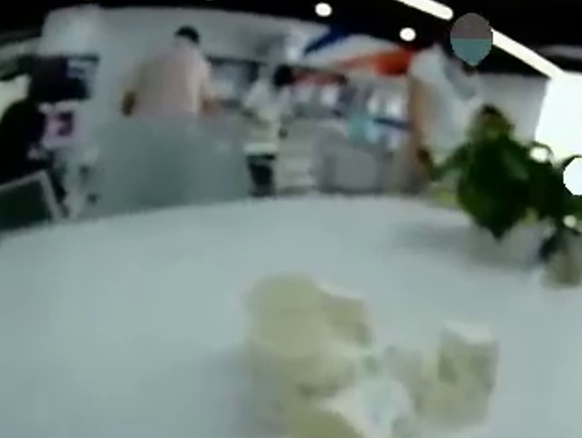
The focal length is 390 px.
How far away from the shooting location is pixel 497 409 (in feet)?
1.011

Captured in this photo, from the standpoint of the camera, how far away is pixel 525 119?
5094 mm

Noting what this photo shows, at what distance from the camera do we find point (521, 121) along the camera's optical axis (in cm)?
515.4

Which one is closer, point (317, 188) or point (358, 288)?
point (358, 288)

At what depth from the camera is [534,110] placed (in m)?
4.961

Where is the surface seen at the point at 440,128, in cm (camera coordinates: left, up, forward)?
(-55.6, 37.2, 145.6)

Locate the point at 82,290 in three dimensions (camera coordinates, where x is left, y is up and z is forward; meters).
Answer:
(0.334, -0.084, 0.553)

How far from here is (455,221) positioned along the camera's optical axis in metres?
1.102

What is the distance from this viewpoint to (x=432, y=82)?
56.81 inches

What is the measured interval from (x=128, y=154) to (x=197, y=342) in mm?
764

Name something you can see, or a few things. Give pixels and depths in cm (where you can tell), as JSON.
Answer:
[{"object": "potted plant", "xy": [514, 186], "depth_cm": 68.0}, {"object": "white table", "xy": [62, 379]}]

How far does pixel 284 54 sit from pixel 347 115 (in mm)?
1387

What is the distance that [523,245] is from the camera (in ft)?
2.396

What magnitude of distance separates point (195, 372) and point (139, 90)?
2195 mm

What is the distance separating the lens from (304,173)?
2.699 meters

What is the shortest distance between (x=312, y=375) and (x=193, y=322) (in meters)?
0.234

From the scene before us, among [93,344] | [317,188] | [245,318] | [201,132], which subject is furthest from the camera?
[317,188]

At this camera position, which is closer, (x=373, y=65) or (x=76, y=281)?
(x=76, y=281)
